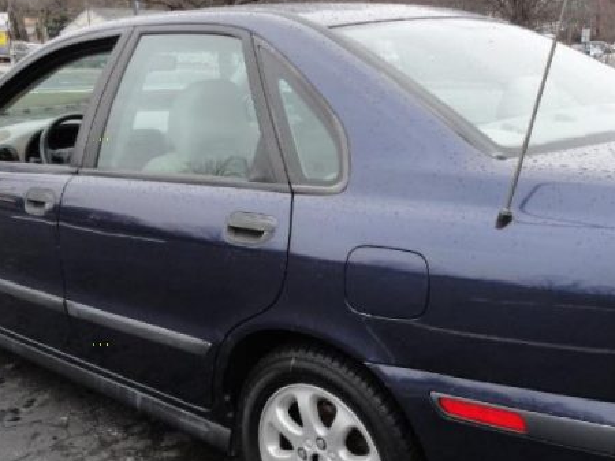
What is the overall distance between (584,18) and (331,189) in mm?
33748

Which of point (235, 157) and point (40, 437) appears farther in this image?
point (40, 437)

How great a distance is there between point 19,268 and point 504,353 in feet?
7.14

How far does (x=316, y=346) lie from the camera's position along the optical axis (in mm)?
2275

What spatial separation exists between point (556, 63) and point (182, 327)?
161 centimetres

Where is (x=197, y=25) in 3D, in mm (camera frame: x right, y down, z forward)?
(-373, -699, 2834)

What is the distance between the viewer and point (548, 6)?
20.5 metres

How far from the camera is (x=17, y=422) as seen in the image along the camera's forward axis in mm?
3462

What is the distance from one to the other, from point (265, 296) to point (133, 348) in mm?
770

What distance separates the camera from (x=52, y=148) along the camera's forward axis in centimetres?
385

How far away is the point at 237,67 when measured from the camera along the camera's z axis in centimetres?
264

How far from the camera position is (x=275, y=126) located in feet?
8.07

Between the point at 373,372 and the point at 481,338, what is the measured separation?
346 mm

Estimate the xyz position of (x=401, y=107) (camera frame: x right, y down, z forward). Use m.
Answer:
(0.26, -0.33, 2.21)

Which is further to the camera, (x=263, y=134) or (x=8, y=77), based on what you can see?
(x=8, y=77)

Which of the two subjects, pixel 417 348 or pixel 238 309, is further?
pixel 238 309

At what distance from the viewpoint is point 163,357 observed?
2760 millimetres

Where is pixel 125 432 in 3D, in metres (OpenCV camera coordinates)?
(-0.75, 0.83, 3.33)

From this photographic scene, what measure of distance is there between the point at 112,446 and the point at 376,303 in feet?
5.38

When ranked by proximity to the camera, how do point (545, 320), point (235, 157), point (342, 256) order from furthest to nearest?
point (235, 157)
point (342, 256)
point (545, 320)

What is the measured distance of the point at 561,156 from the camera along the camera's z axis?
206 cm

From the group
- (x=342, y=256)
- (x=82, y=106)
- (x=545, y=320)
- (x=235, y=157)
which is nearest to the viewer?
(x=545, y=320)

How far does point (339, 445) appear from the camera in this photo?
2.28 meters
